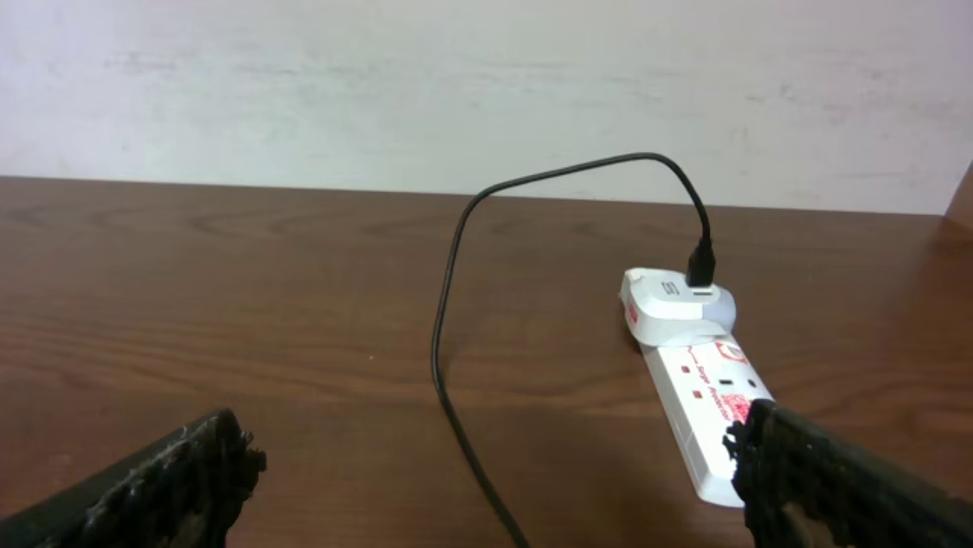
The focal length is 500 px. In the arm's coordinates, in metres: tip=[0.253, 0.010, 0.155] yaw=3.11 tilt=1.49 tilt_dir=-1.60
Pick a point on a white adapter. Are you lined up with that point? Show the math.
White adapter: pixel (680, 317)
Going straight down, the gripper lands: below the image
Offset right in the image ≈ 0.131 m
Offset up in the image ≈ 0.205 m
Image right, in the arm's axes = (cos(yaw), sin(yaw)) = (cos(3.11), sin(3.11)) = (-1.000, 0.032)
Image up, in the arm's axes = (-sin(yaw), cos(yaw)) = (-0.032, -1.000)
Move = offset right · image right + offset up · image up = 0.131 · (-1.000, 0.032) + 0.205 · (-0.032, -1.000) = (-0.138, -0.201) m
New position = tip + move = (0.253, 0.010) + (-0.138, -0.201) = (0.115, -0.191) m
Distance to move = √((-0.138)² + (-0.201)²) = 0.244 m
Lined up (within 0.02 m)? 0.244 ≥ 0.02, so no
